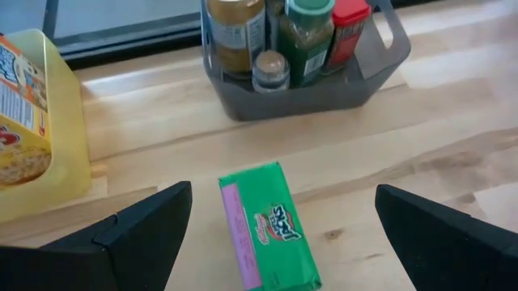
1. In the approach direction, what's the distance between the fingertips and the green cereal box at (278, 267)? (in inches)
The fingertips would draw even with the green cereal box at (278, 267) after a forward move of 0.3 in.
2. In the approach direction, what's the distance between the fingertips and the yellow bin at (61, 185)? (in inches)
The fingertips would draw even with the yellow bin at (61, 185) after a forward move of 4.9 in.
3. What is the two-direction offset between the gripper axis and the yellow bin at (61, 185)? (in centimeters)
To center the yellow bin at (61, 185) on the tool axis, the gripper moves 20.2 cm to the left and 6.3 cm down.
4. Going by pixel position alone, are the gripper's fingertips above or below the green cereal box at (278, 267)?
In the image, the gripper's fingertips are above the green cereal box at (278, 267).
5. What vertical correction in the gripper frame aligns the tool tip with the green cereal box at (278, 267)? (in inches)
The gripper's vertical error to the green cereal box at (278, 267), expressed in its own frame, is 1.8 in down.
